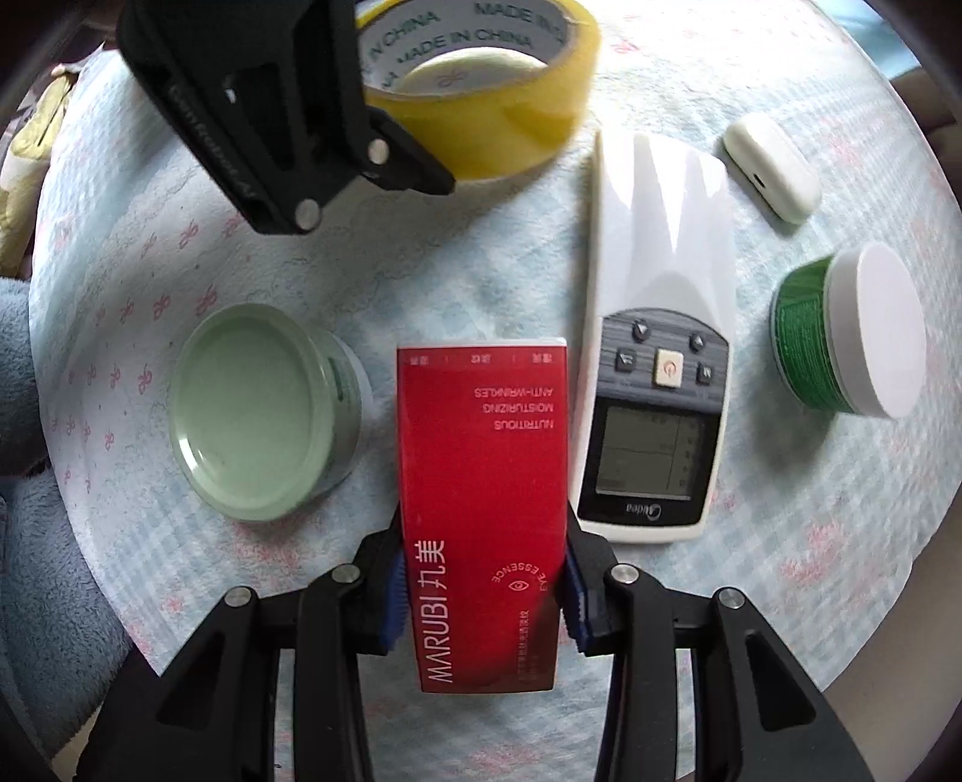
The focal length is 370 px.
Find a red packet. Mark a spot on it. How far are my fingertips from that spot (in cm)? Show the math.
Where the fingertips would meet: pixel (485, 513), depth ≈ 12.9 cm
Red packet: pixel (482, 414), depth ≈ 8.5 cm
Forward = object depth − fingertip depth = 8.5 − 12.9 = -4.4 cm
Right of the fingertips ≈ -0.1 cm
Down from the fingertips ≈ -3.6 cm
Total distance = √(forward² + right² + down²) = √((-4.4)² + (-0.1)² + (-3.6)²) = 5.7 cm
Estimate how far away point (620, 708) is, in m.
0.043
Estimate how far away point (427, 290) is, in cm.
12.7
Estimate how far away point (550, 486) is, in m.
0.085
